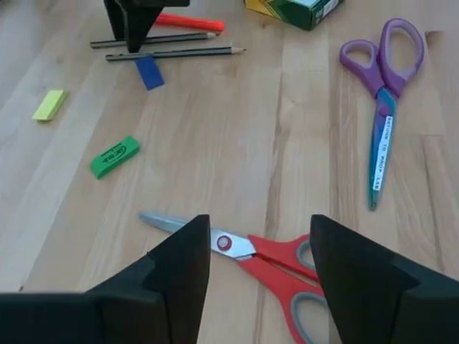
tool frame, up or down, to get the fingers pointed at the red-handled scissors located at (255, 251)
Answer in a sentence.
In the gripper's own frame, the vertical direction toward the red-handled scissors located at (255, 251) is down.
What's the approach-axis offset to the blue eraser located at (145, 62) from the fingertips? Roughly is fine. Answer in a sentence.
The forward offset of the blue eraser located at (145, 62) from the gripper's fingertips along the approach axis is 0.28 m.
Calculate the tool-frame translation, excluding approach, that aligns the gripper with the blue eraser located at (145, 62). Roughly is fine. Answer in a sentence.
Aligning the claw with the blue eraser located at (145, 62) in the gripper's own frame takes 0.11 m to the left and 0.06 m up.
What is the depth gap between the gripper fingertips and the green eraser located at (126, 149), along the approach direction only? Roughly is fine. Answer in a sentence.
To be level with the green eraser located at (126, 149), the gripper must still advance 0.19 m.
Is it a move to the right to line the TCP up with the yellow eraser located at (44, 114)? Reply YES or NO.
NO
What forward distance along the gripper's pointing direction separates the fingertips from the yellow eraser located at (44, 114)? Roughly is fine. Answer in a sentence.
Projected onto the approach axis, the distance from the fingertips to the yellow eraser located at (44, 114) comes to 0.24 m.
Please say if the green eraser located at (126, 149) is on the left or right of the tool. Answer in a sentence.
With the gripper as reference, the green eraser located at (126, 149) sits to the left.
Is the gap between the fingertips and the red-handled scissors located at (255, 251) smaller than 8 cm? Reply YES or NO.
NO
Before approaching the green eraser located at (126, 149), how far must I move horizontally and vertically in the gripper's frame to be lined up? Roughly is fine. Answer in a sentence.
The in-plane displacement from the gripper axis to the green eraser located at (126, 149) amounts to 0.11 m to the left and 0.02 m down.
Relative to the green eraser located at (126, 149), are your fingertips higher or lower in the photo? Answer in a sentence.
In the photo, the fingertips appear lower than the green eraser located at (126, 149).
